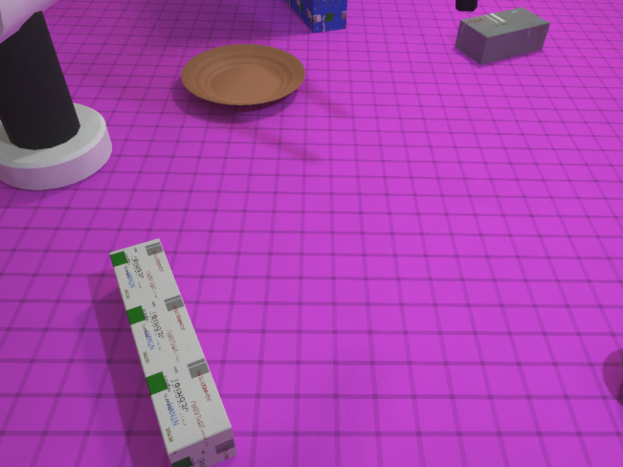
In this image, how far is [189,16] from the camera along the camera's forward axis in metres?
0.87

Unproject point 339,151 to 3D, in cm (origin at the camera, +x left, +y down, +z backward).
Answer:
(-3.2, -9.3, -62.8)

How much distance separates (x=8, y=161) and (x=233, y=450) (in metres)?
0.37

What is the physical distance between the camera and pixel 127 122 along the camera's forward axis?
2.177 ft

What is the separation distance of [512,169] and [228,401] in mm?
399

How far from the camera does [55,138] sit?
1.847ft

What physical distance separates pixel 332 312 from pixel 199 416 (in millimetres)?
151

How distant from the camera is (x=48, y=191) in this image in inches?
22.51

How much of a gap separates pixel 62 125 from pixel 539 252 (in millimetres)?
483

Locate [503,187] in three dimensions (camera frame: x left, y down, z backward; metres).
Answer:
(-0.206, -0.050, -0.586)

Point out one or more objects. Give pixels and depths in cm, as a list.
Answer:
- plate (243, 74): 74.1 cm
- box (172, 361): 38.3 cm

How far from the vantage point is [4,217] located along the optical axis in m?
0.54

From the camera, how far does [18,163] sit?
0.55m

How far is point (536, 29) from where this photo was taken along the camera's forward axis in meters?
0.78

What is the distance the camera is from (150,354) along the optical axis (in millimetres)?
387
